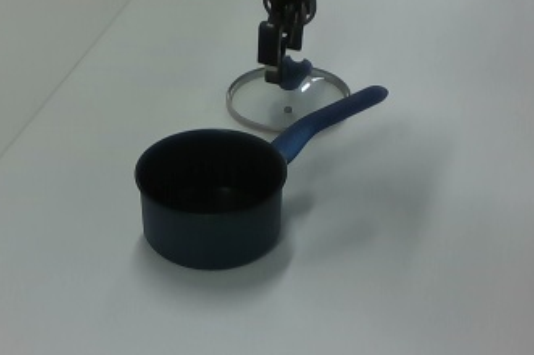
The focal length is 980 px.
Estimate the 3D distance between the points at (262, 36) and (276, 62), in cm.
3.9
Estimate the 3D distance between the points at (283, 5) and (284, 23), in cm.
2.5
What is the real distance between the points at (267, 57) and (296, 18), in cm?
6.1
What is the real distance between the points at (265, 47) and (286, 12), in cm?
5.1
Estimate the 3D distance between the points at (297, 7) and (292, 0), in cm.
5.2
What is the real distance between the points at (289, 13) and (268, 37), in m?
0.05
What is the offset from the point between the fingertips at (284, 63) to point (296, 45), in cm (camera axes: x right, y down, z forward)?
1.9, -2.7, 2.2
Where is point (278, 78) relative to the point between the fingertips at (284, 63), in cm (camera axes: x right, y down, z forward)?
-1.5, 2.4, -4.1
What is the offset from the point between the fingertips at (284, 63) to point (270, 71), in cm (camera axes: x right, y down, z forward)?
-2.6, 1.7, -4.8
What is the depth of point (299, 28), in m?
1.33
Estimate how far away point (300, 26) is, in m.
1.33
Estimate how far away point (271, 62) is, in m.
1.25
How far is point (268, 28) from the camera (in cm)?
122.4
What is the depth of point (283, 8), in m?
1.23
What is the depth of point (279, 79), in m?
1.30
